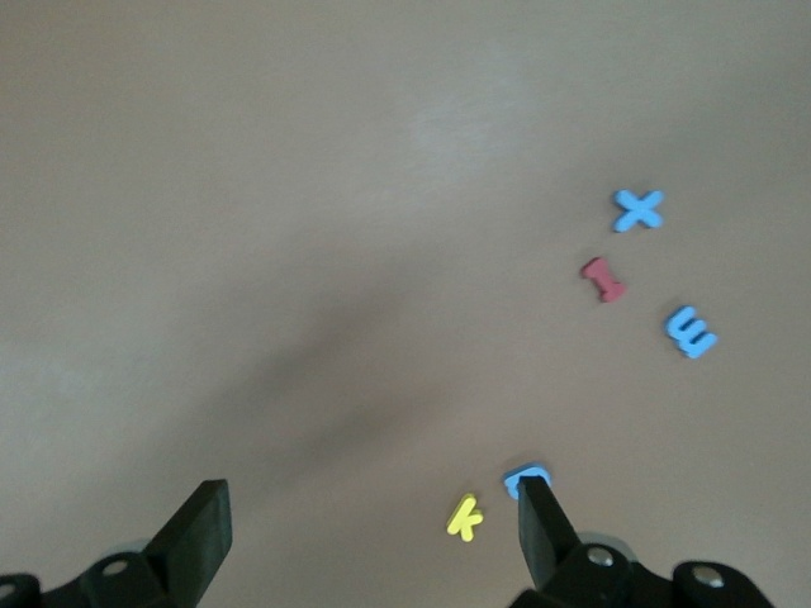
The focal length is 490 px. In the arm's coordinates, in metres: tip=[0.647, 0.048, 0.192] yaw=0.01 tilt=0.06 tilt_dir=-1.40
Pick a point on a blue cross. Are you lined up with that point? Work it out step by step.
Blue cross: at (640, 208)
Going straight down, the gripper lands at: (388, 341)
Gap right in the picture ~ 0.177 m
Gap up in the picture ~ 0.094 m
Picture right, in the arm's axes = (cos(yaw), sin(yaw)) = (cos(0.01), sin(0.01)) = (1.000, 0.010)
Picture up, in the arm's axes = (-sin(yaw), cos(yaw)) = (-0.010, 1.000)
Move = gap right * picture right + gap up * picture up = 0.177 * (1.000, 0.010) + 0.094 * (-0.010, 1.000) = (0.176, 0.096) m
New position = tip + move = (0.647, 0.048) + (0.176, 0.096) = (0.823, 0.144) m
Distance to move = sqrt(0.176**2 + 0.096**2) = 0.200 m
Lined up (within 0.02 m)? 0.200 >= 0.02, so no
